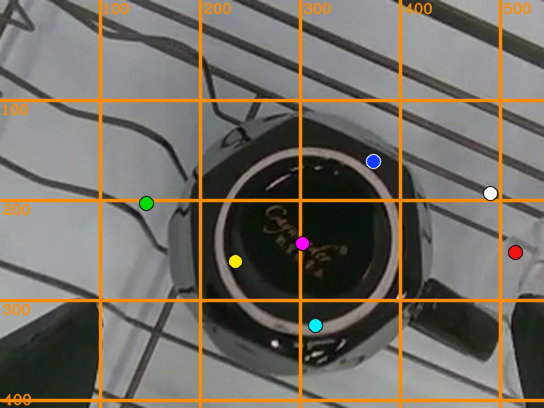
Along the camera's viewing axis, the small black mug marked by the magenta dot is 18.1 cm out.
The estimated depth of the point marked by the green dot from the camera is 31.0 cm.
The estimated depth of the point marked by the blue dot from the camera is 18.3 cm.
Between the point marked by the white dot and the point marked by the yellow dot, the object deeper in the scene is the point marked by the white dot.
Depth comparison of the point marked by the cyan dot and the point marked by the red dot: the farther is the point marked by the red dot.
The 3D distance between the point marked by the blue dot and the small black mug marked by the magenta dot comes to 2.8 cm.
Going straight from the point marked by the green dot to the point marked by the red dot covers 16.0 cm.
